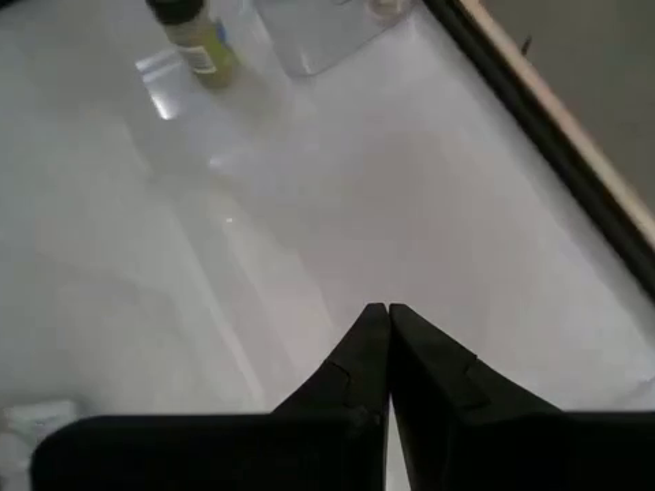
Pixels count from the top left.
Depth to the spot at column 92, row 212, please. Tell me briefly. I'd estimate 40.4 cm.
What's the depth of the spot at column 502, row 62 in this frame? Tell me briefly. 38.5 cm.
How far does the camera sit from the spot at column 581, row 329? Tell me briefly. Approximately 33.3 cm.
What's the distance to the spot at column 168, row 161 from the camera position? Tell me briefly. 40.8 cm or so.
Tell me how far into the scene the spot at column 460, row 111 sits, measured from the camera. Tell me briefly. 38.9 cm, roughly.
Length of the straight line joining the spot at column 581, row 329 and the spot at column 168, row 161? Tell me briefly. They're about 37.8 cm apart.
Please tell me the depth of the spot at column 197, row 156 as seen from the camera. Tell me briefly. Estimated at 40.7 cm.
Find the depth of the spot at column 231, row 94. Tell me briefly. Somewhere near 41.9 cm.
